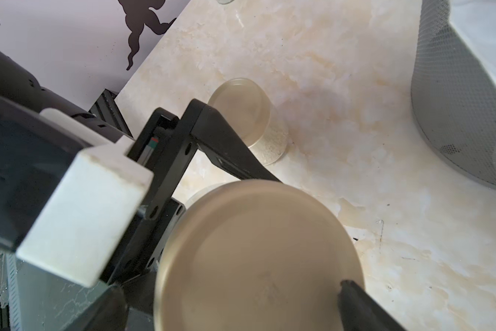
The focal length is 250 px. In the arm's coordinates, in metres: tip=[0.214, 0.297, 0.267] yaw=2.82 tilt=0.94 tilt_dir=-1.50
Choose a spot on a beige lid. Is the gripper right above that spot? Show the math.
Beige lid: at (239, 99)
Spot straight below the gripper: (233, 298)
Offset right in the image ≈ -0.062 m (measured in the arm's xy plane; from this camera angle, the point appears right of the landing spot)
Offset up in the image ≈ 0.184 m
Image right, in the arm's axes = (cos(yaw), sin(yaw)) = (cos(2.82), sin(2.82)) = (-0.949, 0.316)
Image up, in the arm's axes = (-sin(yaw), cos(yaw)) = (-0.316, -0.949)
Move = offset right * image right + offset up * image up = -0.062 * (-0.949, 0.316) + 0.184 * (-0.316, -0.949) = (0.001, -0.194) m
Goal = tip + move = (0.214, 0.297) + (0.001, -0.194) = (0.215, 0.103) m
Length of the move = sqrt(0.001^2 + (-0.194)^2) = 0.194 m
Lined up (within 0.02 m)? 0.194 >= 0.02, so no
